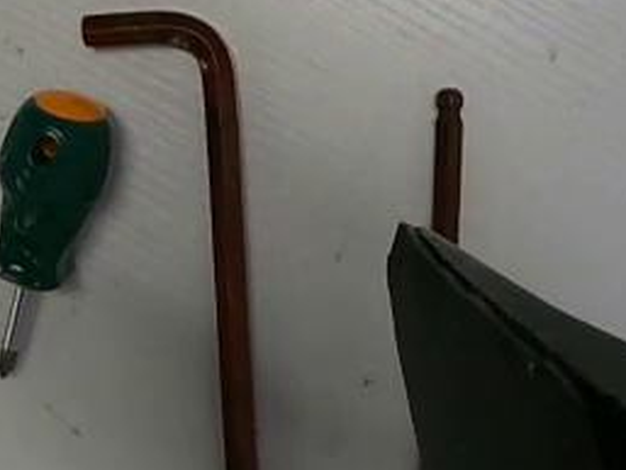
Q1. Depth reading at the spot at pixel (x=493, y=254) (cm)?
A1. 30.1 cm

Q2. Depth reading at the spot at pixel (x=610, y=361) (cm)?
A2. 10.0 cm

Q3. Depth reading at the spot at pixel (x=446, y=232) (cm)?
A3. 29.8 cm

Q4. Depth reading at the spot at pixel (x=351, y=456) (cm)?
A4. 31.8 cm

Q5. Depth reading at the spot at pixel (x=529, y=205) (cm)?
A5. 29.7 cm

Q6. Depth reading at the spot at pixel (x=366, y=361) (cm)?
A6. 31.1 cm

